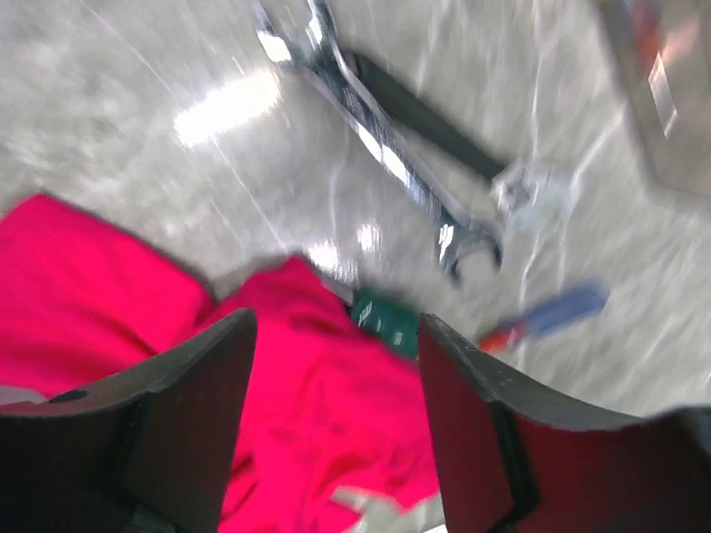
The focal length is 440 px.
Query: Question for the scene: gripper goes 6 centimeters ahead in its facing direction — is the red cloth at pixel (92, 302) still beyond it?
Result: yep
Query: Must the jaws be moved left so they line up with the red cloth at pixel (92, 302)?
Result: yep
